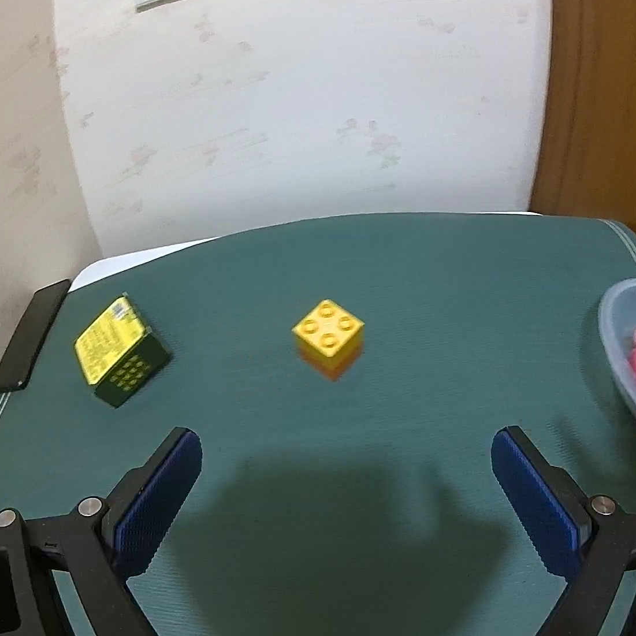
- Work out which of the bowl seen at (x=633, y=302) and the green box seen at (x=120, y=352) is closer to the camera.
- The green box is the nearer one.
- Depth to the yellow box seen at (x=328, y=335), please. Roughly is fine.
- The depth is 22 cm.
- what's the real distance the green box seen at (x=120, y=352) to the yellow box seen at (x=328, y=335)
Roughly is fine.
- It's about 14 cm.
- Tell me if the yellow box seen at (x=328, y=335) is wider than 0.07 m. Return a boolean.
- false
